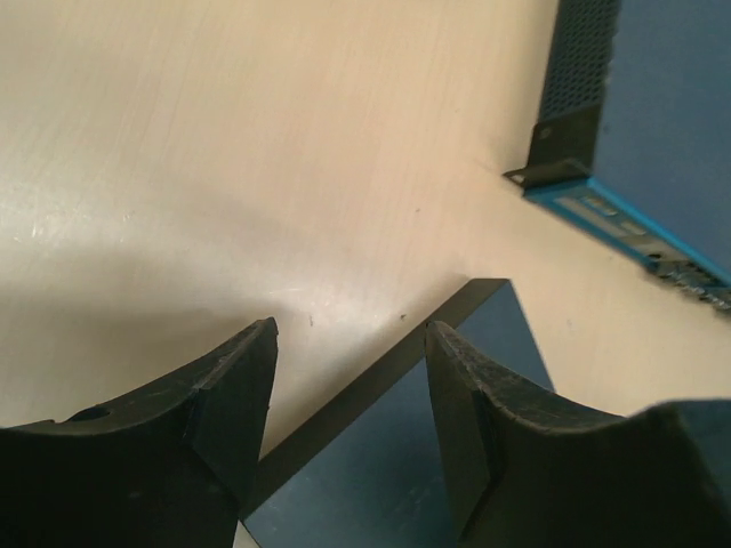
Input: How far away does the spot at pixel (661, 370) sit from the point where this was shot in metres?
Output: Seen from the camera, the spot at pixel (661, 370) lies at a depth of 0.353 metres.
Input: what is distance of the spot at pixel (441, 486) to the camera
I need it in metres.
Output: The distance between the lens and the spot at pixel (441, 486) is 0.194 metres.
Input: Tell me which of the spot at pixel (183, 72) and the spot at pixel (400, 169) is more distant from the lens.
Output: Of the spot at pixel (183, 72) and the spot at pixel (400, 169), the one farther from the camera is the spot at pixel (400, 169).
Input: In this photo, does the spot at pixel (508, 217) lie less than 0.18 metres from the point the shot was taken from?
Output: Nope
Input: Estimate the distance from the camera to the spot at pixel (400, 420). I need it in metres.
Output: The distance between the lens and the spot at pixel (400, 420) is 0.182 metres.
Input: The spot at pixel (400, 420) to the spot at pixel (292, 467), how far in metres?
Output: The Euclidean distance from the spot at pixel (400, 420) to the spot at pixel (292, 467) measures 0.046 metres.
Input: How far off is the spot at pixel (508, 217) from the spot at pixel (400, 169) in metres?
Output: The spot at pixel (400, 169) and the spot at pixel (508, 217) are 0.079 metres apart.
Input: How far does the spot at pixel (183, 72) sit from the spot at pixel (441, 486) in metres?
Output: The spot at pixel (441, 486) and the spot at pixel (183, 72) sit about 0.196 metres from each other.
